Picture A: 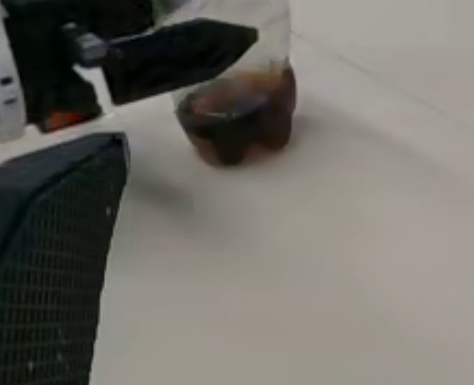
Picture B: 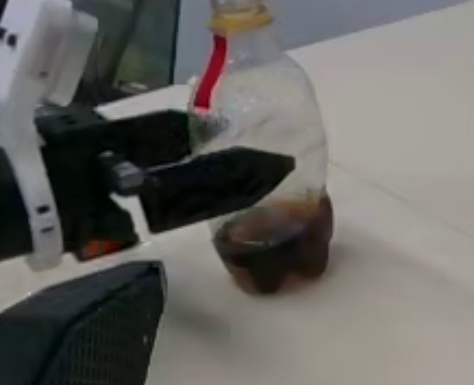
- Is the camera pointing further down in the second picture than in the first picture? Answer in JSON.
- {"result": "no"}
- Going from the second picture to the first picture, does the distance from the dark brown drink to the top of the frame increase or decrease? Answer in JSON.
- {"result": "decrease"}
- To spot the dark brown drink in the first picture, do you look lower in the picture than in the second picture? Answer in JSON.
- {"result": "no"}
